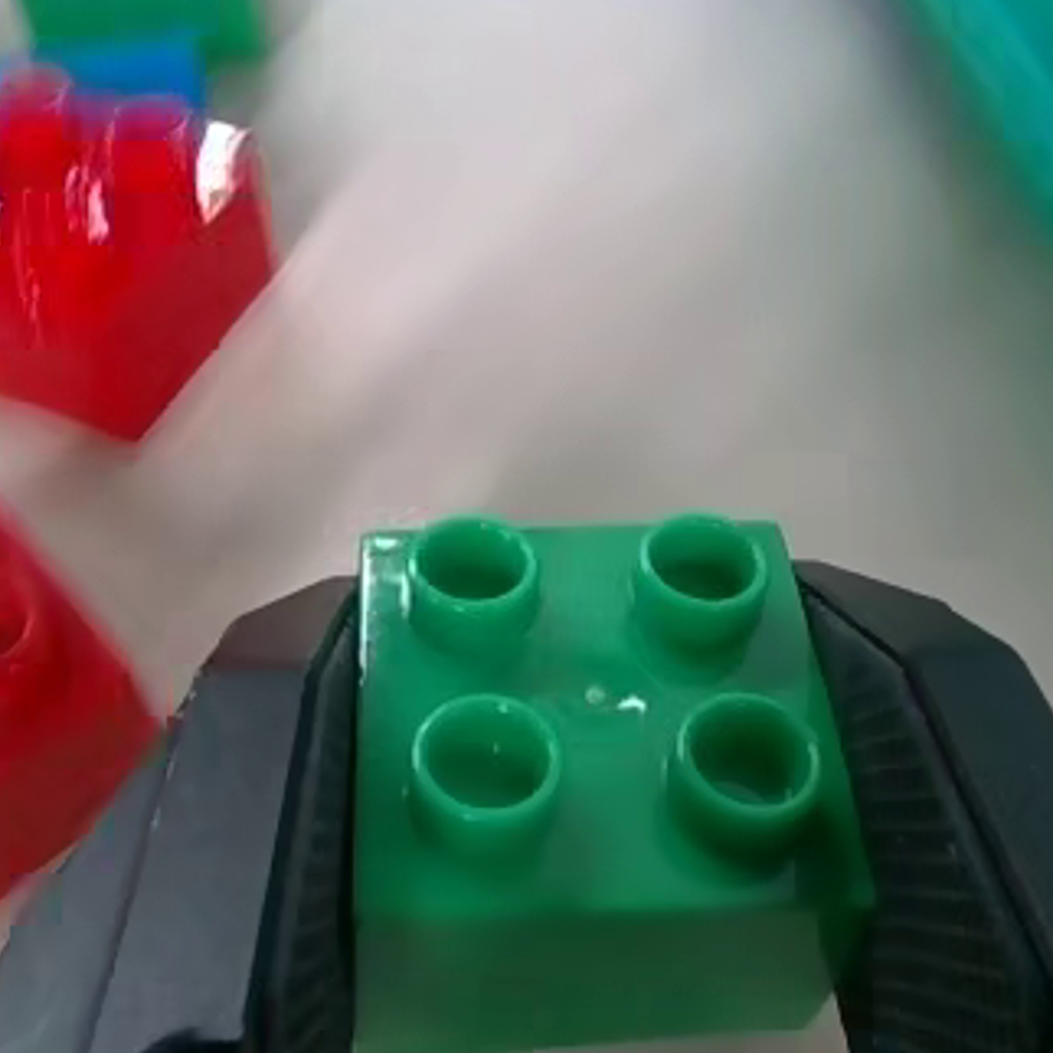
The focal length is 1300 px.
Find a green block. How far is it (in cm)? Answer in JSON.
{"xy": [609, 832], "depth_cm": 7.8}
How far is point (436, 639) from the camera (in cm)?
8.7
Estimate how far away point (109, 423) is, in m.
0.142
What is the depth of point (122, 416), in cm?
14.1
